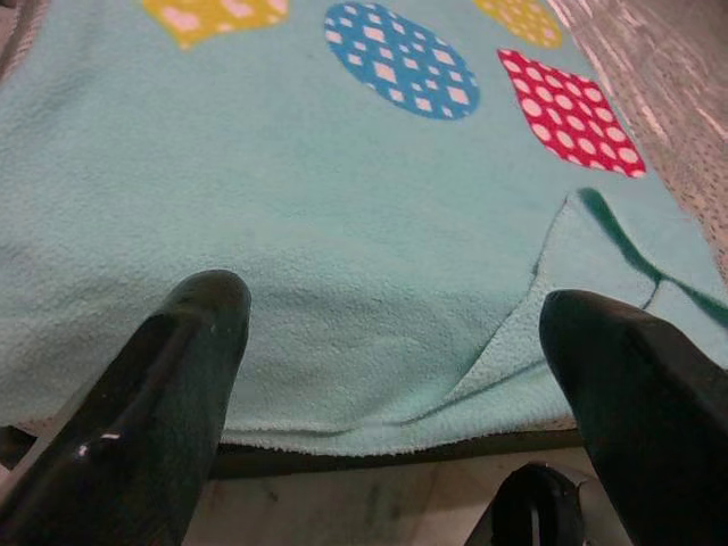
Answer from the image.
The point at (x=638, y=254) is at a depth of 12.7 inches.
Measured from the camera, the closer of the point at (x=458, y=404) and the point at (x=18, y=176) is the point at (x=18, y=176).
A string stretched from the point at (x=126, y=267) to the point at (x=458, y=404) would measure 6.7 inches.
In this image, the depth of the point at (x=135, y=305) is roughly 6.8 inches.
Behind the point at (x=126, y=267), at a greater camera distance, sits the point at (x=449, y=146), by 5.4 inches.
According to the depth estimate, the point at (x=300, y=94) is 10.6 inches from the camera.
